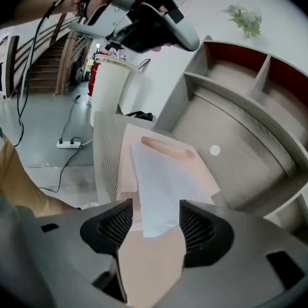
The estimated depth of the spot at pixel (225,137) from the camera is 34.4 cm.
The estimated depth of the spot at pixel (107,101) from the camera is 83.8 cm.
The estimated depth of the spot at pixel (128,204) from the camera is 8.5 cm.
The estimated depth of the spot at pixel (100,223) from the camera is 4.7 cm.
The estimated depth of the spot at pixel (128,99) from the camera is 129.0 cm.
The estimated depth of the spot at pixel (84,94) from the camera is 159.6 cm.
